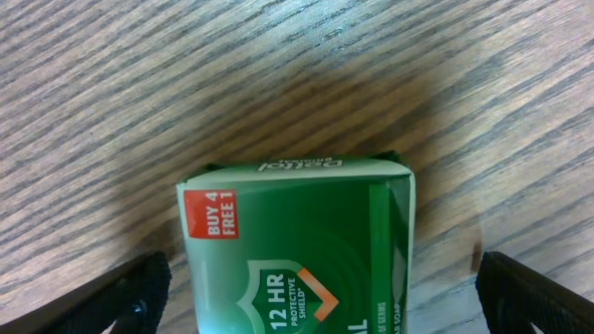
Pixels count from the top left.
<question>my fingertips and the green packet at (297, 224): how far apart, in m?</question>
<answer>0.029 m.</answer>
